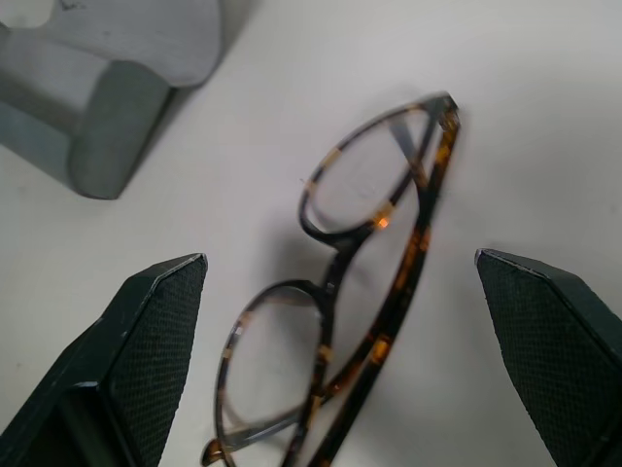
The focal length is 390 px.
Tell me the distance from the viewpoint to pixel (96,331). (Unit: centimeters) About 6.3 cm.
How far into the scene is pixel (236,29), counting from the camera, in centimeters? About 18.8 cm.
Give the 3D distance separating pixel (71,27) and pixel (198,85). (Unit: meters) About 0.112 m.
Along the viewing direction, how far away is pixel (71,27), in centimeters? About 22.9 cm.
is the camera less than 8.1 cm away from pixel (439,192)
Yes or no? No.
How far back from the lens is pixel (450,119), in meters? About 0.131 m.
